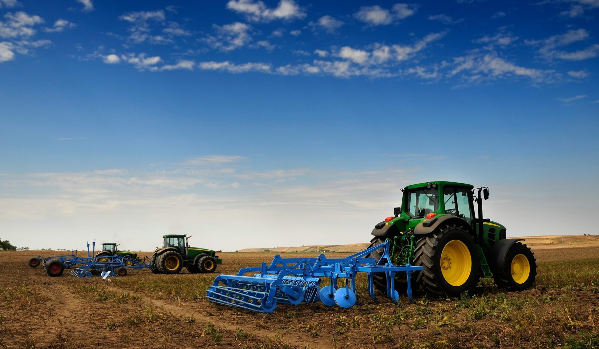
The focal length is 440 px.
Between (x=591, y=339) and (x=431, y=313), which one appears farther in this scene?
(x=431, y=313)

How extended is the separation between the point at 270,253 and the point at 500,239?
5702cm

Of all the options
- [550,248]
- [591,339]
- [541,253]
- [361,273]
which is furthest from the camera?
[550,248]

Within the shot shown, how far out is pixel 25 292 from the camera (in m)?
12.5

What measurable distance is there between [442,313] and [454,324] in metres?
1.11

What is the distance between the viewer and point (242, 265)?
28.6 metres

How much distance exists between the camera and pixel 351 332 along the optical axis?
6.54 meters

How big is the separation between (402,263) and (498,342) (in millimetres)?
4053

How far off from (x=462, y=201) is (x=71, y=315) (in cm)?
902

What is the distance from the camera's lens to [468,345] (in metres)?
5.44

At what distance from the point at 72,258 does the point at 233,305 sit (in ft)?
54.5

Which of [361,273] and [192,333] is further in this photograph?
[361,273]

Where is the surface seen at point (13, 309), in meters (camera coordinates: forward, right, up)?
(9.63, -6.34, -3.00)

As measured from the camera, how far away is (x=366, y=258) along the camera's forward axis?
30.3 feet

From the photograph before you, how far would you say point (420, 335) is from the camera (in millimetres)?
6062

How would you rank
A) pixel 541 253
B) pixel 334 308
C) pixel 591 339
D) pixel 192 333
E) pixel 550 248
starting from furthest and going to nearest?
pixel 550 248 → pixel 541 253 → pixel 334 308 → pixel 192 333 → pixel 591 339

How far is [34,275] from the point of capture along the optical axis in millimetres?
20019

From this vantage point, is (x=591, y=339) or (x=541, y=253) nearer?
(x=591, y=339)

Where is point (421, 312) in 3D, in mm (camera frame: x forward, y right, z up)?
(7629, 2140, -2411)

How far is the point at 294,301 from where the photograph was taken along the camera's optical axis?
817 centimetres

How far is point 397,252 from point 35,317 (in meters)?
7.75

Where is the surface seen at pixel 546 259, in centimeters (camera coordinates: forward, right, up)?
(2883, 1634, -566)

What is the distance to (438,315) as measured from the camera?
23.5 ft
